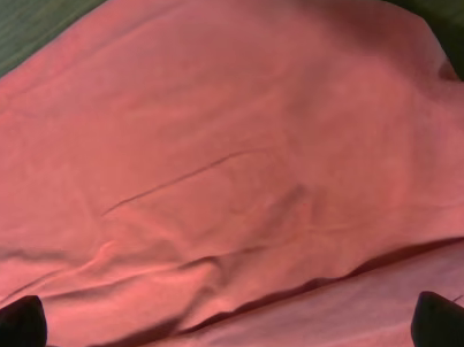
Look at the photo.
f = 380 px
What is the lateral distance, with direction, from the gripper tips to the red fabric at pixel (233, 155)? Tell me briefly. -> Around 0.004 meters right.
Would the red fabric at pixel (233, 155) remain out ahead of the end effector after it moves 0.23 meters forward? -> no
